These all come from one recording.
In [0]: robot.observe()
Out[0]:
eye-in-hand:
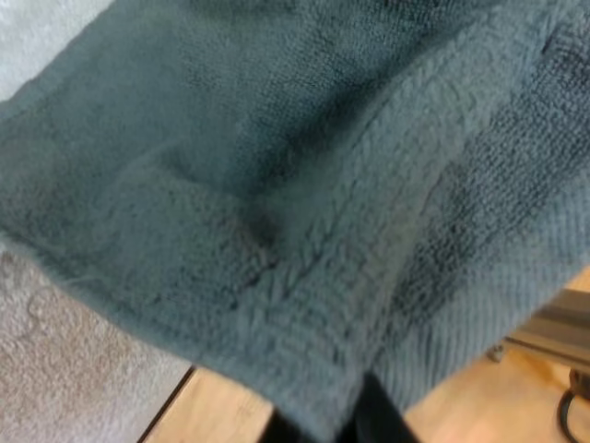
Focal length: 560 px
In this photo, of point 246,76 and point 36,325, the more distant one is point 36,325.
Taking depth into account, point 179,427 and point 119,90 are 183 mm apart.
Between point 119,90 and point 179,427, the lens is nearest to point 119,90.
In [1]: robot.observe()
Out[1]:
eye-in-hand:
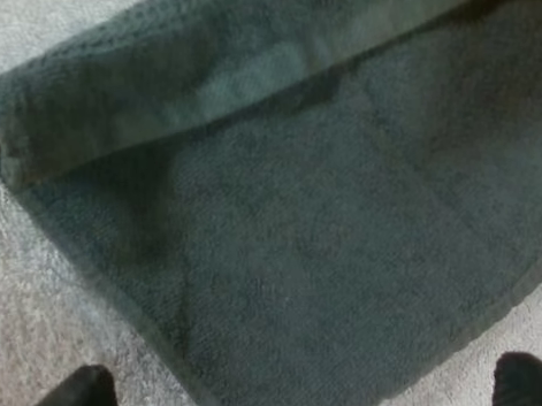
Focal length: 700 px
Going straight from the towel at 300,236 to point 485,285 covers 90 mm.
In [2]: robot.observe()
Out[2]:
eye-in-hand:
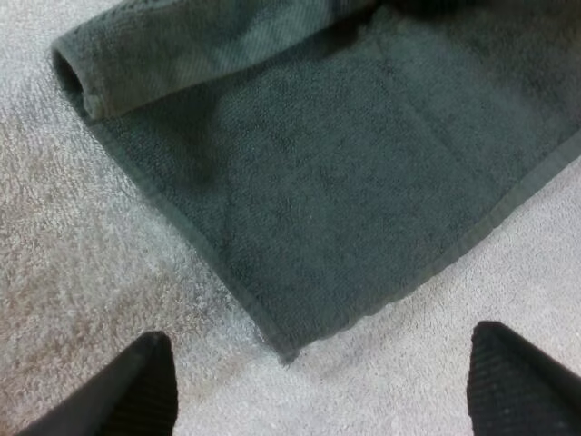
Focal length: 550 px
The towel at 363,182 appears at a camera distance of 305 mm.
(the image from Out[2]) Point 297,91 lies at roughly 298 mm from the camera.
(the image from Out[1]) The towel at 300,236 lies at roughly 310 mm from the camera.
